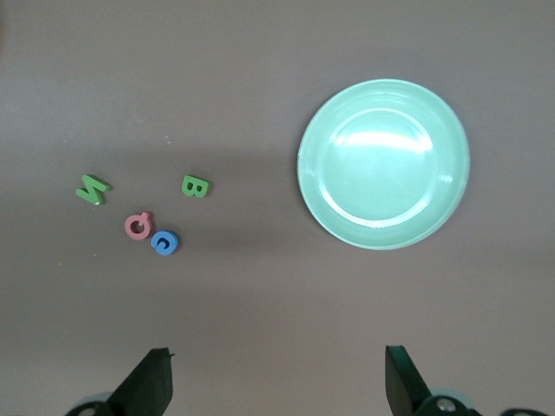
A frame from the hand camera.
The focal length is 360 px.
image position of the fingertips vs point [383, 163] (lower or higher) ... Lower.
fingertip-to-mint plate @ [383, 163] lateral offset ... Right 11.2cm.
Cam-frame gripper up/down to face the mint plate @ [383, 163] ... Up.
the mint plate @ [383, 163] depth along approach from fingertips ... 28.8cm.
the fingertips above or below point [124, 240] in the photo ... Below.
